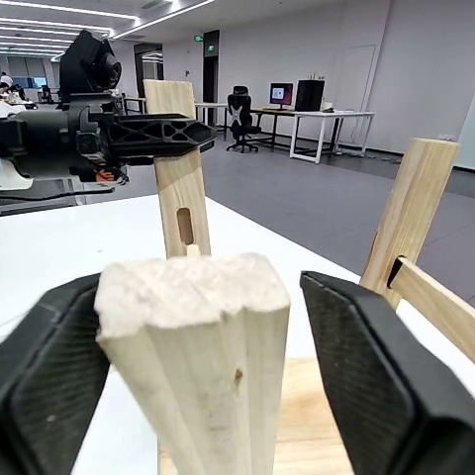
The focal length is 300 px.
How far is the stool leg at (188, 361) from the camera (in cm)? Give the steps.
Physical size ~ 5.1 cm
Edge pixels: (105, 354), (283, 369)
Size in the image = sqrt((283 - 105)**2 + (369 - 354)**2) = 179 px
Distance = focal length * physical size / size in the image = 300 * 5.1 / 179 = 8.5 cm
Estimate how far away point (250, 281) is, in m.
0.08
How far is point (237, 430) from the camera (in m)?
0.10
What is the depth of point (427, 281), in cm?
23.1
